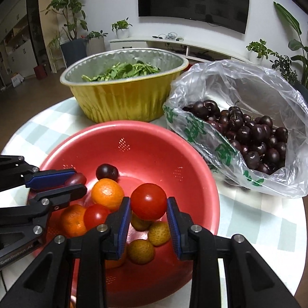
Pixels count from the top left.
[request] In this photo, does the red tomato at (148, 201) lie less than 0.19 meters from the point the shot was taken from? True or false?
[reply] true
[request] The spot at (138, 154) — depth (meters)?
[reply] 0.189 meters or so.
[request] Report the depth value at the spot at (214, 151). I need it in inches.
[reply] Maybe 6.6 inches.
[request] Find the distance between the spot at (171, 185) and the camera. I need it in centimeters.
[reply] I'd say 17.4 centimeters.
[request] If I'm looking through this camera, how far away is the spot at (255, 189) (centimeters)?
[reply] I'd say 13.0 centimeters.
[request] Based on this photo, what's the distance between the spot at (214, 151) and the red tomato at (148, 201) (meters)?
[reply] Roughly 0.106 meters.
